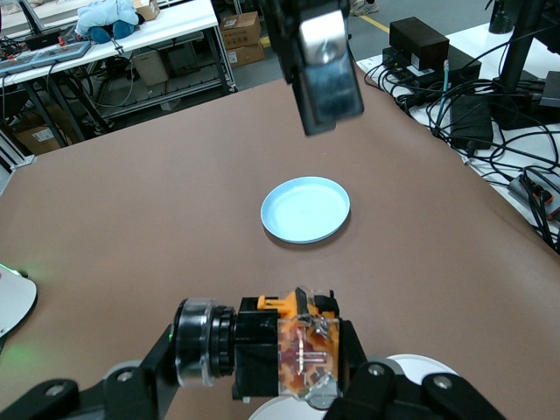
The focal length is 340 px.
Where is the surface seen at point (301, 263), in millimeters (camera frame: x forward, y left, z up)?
(630, -36, -97)

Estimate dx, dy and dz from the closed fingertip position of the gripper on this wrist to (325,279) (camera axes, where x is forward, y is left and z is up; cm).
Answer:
(43.3, -8.8, -6.0)

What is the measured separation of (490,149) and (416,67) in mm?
368

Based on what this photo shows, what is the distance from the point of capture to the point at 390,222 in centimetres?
65.8

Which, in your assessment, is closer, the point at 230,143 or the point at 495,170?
the point at 495,170

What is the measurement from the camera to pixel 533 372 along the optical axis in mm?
440

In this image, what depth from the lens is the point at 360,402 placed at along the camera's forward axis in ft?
0.29

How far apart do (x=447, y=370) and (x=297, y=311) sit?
27.3 centimetres

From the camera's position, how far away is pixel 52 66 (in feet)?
6.73

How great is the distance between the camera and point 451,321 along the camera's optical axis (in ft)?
1.66

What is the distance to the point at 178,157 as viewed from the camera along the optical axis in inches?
38.07

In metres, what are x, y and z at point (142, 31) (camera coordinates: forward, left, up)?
(2.218, 0.924, 1.187)

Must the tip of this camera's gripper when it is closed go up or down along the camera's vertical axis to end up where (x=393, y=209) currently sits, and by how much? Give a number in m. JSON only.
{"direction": "up", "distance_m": 0.063}

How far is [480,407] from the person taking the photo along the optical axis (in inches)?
3.60

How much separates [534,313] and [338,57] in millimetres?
508

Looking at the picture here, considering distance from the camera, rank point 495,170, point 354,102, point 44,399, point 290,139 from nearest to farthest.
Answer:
point 44,399 → point 354,102 → point 495,170 → point 290,139

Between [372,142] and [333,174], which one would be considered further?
[372,142]

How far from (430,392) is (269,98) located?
43.53 inches

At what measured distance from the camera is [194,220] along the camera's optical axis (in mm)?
768

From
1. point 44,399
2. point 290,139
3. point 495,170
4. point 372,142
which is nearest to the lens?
point 44,399

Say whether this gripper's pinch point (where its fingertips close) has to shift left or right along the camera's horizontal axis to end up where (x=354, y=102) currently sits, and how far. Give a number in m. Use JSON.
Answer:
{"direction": "right", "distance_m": 0.054}

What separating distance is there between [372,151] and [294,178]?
0.20 metres

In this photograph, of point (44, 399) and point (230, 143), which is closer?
point (44, 399)

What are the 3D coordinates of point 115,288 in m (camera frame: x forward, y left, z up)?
(0.673, 0.334, -0.154)

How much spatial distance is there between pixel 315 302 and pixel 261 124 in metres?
0.92

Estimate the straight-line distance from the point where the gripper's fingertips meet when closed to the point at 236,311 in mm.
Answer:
441

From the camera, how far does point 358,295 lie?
56.4 centimetres
